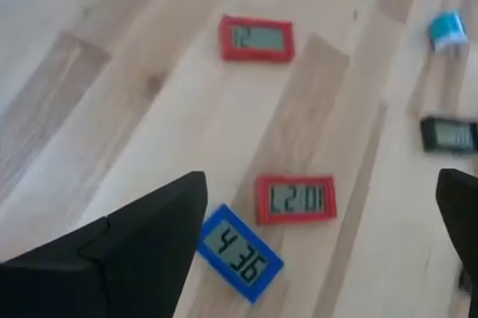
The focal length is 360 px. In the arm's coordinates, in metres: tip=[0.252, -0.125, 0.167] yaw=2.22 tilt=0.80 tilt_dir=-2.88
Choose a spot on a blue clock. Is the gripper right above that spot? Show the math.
Blue clock: pixel (236, 256)
Where the gripper would land: (222, 232)
Gap right in the picture ≈ 0.011 m
Gap up in the picture ≈ -0.016 m
Picture right, in the arm's axes = (cos(yaw), sin(yaw)) = (cos(2.22), sin(2.22)) = (-0.605, 0.797)
Picture up, in the arm's axes = (-sin(yaw), cos(yaw)) = (-0.797, -0.605)
Move = gap right · picture right + gap up · picture up = 0.011 · (-0.605, 0.797) + (-0.016) · (-0.797, -0.605) = (0.006, 0.018) m
New position = tip + move = (0.252, -0.125) + (0.006, 0.018) = (0.258, -0.107) m
Length of the move = √(0.006² + 0.018²) = 0.019 m
Lined up (within 0.02 m)? 0.019 < 0.02, so yes
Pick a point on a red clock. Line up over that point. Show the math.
Red clock: pixel (296, 199)
Where the gripper would land: (222, 232)
Gap right in the picture ≈ 0.056 m
Gap up in the picture ≈ 0.027 m
Picture right, in the arm's axes = (cos(yaw), sin(yaw)) = (cos(2.22), sin(2.22)) = (-0.605, 0.797)
Picture up, in the arm's axes = (-sin(yaw), cos(yaw)) = (-0.797, -0.605)
Move = gap right · picture right + gap up · picture up = 0.056 · (-0.605, 0.797) + 0.027 · (-0.797, -0.605) = (-0.055, 0.028) m
New position = tip + move = (0.252, -0.125) + (-0.055, 0.028) = (0.197, -0.097) m
Length of the move = √((-0.055)² + 0.028²) = 0.062 m
Already lined up (within 0.02 m)? 0.062 ≥ 0.02, so no
